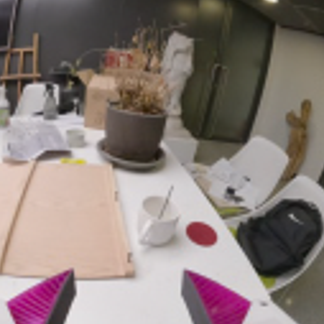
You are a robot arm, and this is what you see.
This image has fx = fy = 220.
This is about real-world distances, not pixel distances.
The spot at pixel (x=21, y=228) lies at a distance from the spot at pixel (x=210, y=31) of about 3545 mm.
The vector from the tan paper sheet at (x=37, y=218) to the round white table at (x=100, y=289) has a length of 249 mm.
Along the camera's viewing axis, the round white table at (x=100, y=289) is 353 mm out.
